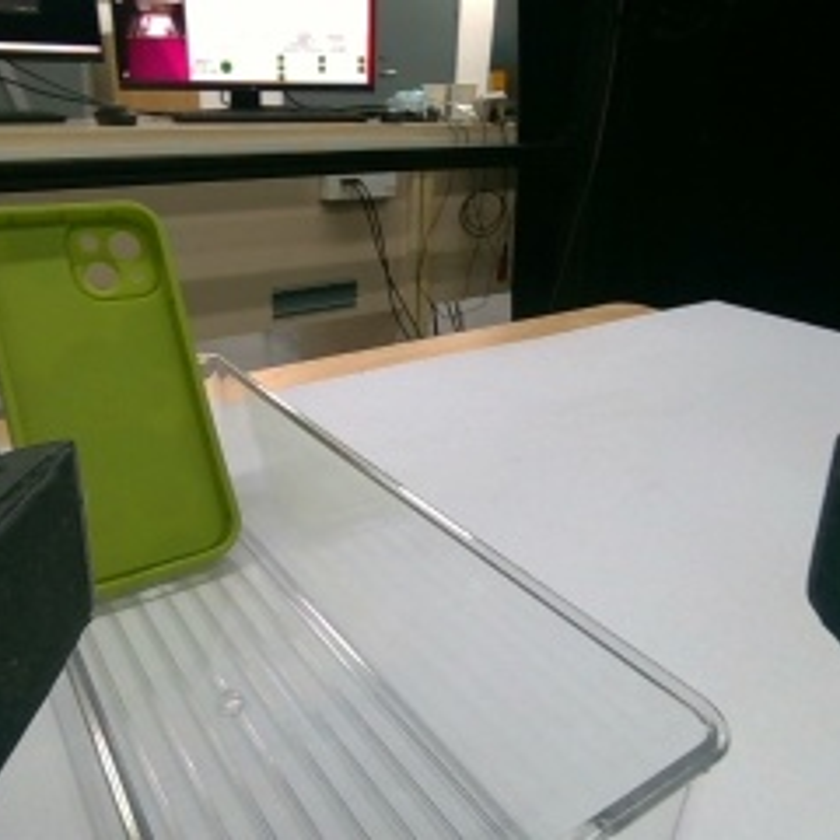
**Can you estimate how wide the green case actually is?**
0.074m wide.

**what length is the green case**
Estimated 0.154m.

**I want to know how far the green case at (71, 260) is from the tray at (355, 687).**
Roughly 0.200m.

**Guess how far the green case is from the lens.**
Somewhere near 0.306m.

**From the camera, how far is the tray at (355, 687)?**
Estimated at 0.245m.

